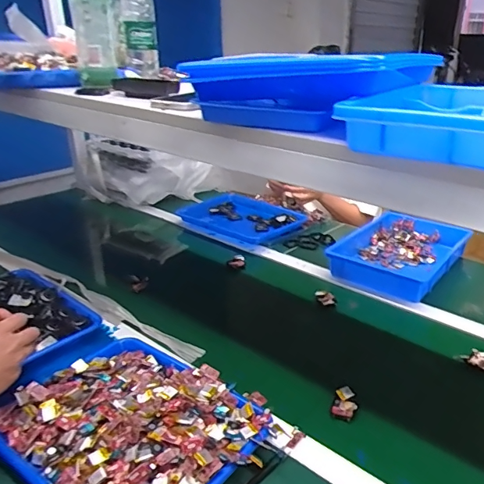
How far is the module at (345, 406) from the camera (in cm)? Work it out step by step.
Opposite edges: (349, 386), (339, 419)
True span ~ 5.2 cm
Span in the image = sqrt((349 - 339)**2 + (419 - 386)**2) = 34 px
Focal length ~ 460 px
Depth = focal length * true span / span in the image = 460 * 5.2 / 34 = 70.4 cm
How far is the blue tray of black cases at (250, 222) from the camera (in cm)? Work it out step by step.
Opposite edges: (176, 212), (307, 219)
True span ~ 37.4 cm
Span in the image = sqrt((307 - 176)**2 + (219 - 212)**2) = 131 px
Depth = focal length * true span / span in the image = 460 * 37.4 / 131 = 131.3 cm
